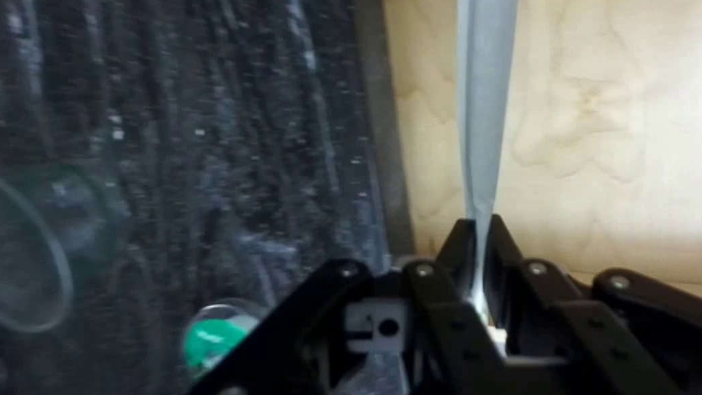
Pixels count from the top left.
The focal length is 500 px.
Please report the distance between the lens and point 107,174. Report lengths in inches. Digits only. 12.5
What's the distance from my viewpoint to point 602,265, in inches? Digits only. 14.1
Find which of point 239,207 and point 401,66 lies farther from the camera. point 401,66
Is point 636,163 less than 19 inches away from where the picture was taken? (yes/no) yes
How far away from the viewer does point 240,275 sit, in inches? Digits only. 12.2
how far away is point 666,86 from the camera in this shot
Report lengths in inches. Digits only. 11.7
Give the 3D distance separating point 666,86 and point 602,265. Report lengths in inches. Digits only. 5.3
